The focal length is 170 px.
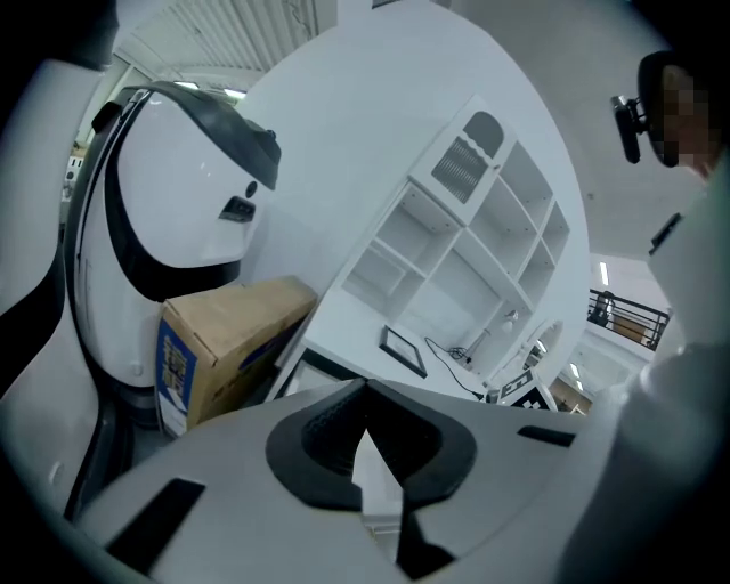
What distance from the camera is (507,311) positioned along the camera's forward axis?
0.891m

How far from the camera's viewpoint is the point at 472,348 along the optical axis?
0.885 m

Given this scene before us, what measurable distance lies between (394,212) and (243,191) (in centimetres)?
63.0

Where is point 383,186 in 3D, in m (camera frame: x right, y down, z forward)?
(0.099, -0.533, 0.762)

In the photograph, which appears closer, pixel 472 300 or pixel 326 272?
pixel 326 272

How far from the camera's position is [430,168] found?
0.523 m

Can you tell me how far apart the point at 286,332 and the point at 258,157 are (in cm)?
54.5

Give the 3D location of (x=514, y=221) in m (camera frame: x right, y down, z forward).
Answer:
(0.803, -0.386, 0.698)

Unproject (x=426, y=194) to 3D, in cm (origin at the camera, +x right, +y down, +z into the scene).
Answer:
(22.8, -36.7, 55.8)

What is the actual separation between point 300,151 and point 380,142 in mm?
405

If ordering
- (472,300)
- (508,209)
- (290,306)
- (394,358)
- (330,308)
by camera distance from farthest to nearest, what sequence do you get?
(472,300) → (508,209) → (290,306) → (330,308) → (394,358)

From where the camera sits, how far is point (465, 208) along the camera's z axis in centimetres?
56.7

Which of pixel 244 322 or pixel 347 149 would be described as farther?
pixel 347 149

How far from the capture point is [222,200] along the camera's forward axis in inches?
12.78

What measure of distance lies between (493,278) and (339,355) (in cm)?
93.2

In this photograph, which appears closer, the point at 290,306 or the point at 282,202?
the point at 290,306

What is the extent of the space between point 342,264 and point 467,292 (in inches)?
28.80

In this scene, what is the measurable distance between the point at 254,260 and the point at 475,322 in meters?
1.338

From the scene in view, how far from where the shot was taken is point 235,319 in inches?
11.82

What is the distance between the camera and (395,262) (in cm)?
83.4

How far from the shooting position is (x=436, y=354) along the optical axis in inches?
29.54

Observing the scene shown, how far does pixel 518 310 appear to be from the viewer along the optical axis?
812mm

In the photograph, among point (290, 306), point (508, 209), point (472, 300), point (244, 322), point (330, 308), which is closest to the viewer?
point (244, 322)
